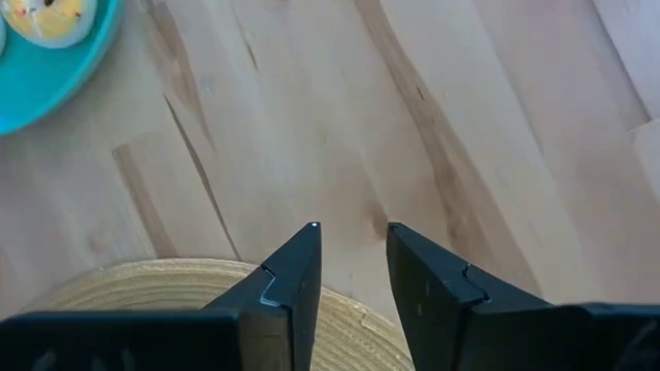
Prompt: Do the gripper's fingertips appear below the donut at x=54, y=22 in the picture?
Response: Yes

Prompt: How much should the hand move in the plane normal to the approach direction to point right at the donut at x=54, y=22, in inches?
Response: 6.0 inches left and 2.9 inches up

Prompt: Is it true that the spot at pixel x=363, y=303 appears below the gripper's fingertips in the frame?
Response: Yes

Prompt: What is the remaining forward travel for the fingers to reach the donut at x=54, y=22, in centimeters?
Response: Roughly 9.4 centimeters

